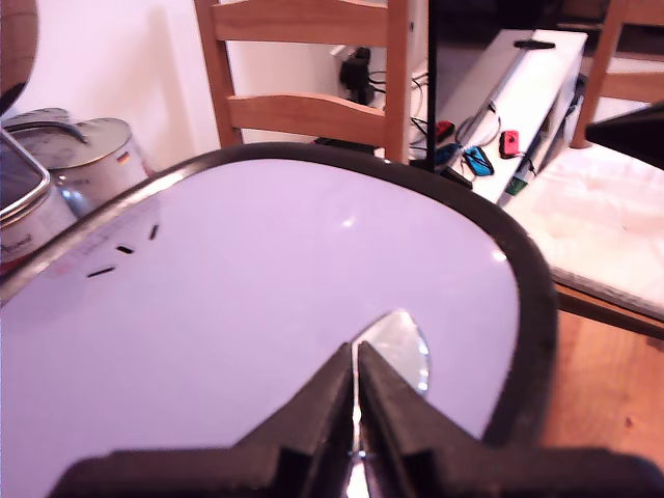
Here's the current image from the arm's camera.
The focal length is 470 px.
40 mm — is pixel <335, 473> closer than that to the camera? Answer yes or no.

No

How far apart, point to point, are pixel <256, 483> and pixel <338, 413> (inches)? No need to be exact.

Measured point to point, pixel <256, 483> and pixel <338, 413> are 2 in apart.

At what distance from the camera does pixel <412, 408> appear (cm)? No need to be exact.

In camera coordinates, pixel <412, 408> has a depth of 9 cm.

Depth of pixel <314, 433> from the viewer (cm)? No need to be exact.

Pixel <314, 433> lies at roughly 8 cm from the camera.

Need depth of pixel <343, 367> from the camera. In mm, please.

Looking through the camera, pixel <343, 367> is about 112 mm away.

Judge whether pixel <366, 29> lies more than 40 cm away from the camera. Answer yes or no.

Yes

